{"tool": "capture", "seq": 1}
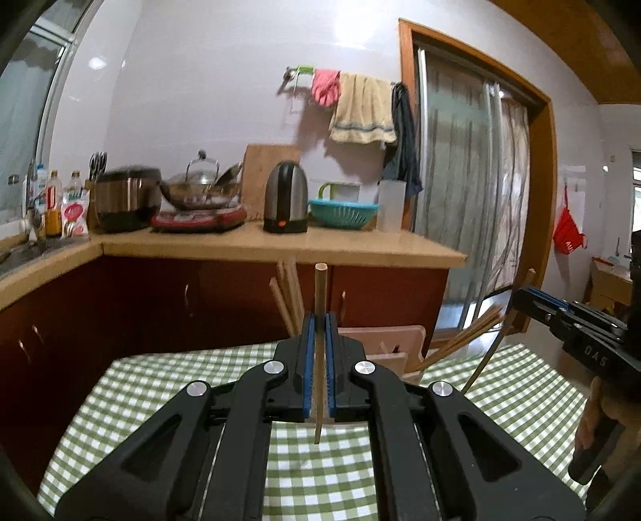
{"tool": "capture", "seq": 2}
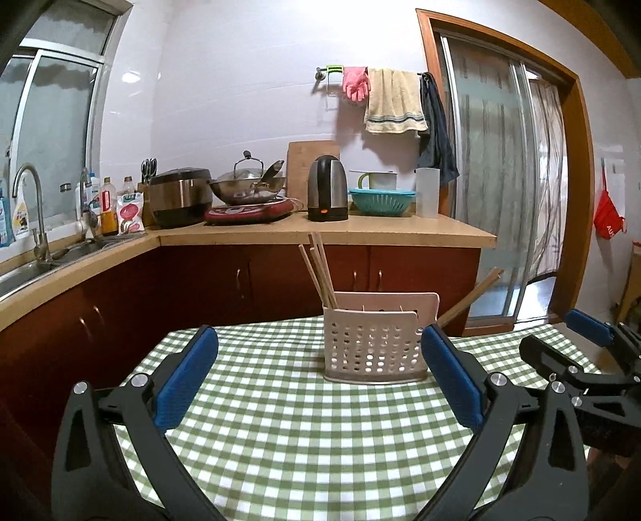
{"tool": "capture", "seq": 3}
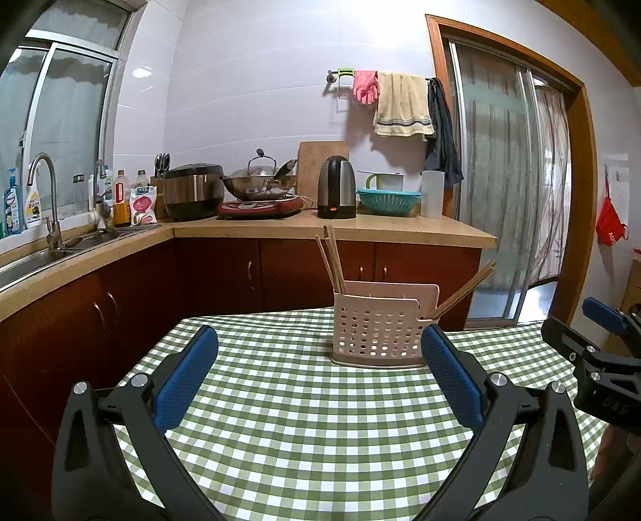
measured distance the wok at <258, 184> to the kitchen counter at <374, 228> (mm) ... 477
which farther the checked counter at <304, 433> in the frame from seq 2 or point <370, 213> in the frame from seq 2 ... point <370, 213> in the frame from seq 2
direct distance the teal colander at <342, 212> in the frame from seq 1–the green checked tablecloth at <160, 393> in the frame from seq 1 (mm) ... 789
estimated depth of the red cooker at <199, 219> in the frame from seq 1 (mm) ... 684
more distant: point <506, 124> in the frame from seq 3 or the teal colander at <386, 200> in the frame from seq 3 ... point <506, 124> in the frame from seq 3
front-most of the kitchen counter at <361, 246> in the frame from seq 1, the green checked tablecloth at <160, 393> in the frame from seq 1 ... green checked tablecloth
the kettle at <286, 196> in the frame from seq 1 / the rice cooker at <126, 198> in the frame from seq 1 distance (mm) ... 579
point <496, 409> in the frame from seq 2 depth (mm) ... 50
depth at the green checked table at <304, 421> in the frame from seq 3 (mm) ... 300
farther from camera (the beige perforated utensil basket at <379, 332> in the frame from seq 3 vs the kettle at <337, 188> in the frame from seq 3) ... kettle
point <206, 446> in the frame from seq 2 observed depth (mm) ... 239
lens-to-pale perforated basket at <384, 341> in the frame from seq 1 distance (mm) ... 340
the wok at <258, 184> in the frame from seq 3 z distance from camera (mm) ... 902
